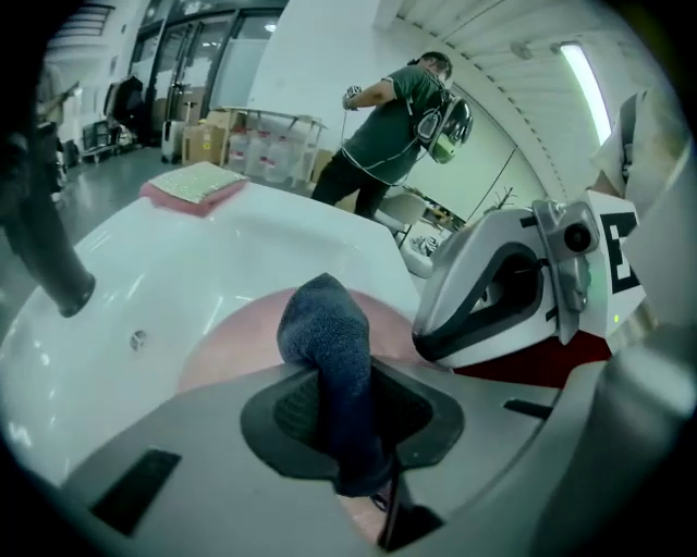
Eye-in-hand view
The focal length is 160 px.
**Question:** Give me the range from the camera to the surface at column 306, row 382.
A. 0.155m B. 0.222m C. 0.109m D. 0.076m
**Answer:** D.

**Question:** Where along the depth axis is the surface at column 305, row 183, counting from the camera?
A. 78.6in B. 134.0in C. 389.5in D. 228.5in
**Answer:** A.

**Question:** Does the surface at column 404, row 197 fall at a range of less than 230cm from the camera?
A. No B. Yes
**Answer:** B.

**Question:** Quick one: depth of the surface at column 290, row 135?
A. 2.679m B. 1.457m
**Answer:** B.

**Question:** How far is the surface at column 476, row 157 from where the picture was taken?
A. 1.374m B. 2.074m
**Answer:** B.

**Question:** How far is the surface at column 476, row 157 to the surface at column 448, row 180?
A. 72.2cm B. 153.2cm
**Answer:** A.

